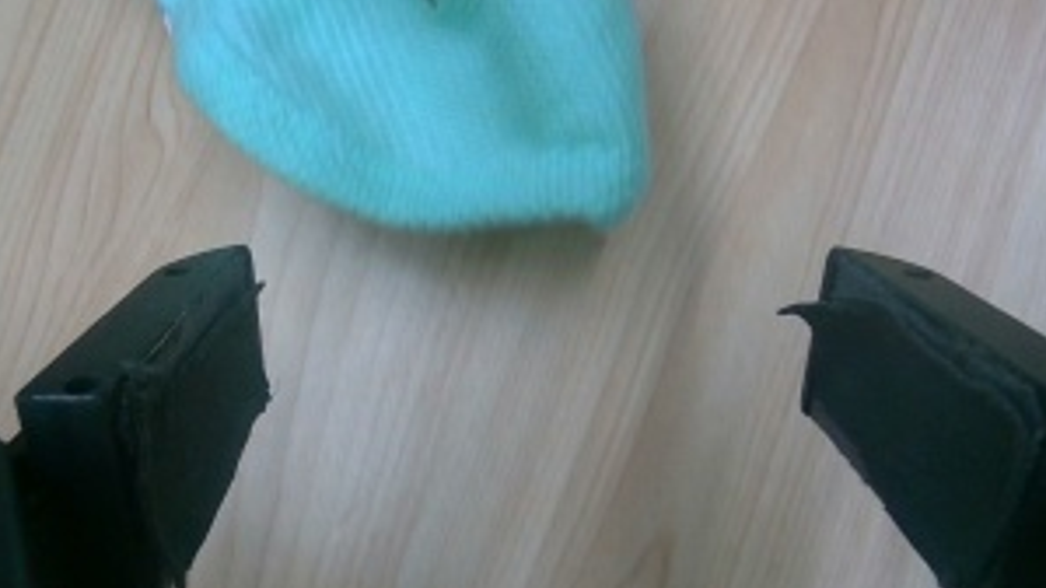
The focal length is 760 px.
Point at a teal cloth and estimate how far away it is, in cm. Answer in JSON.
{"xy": [404, 33], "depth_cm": 15.0}
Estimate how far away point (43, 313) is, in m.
0.20
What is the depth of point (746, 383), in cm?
15.2
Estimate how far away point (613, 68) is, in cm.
13.5
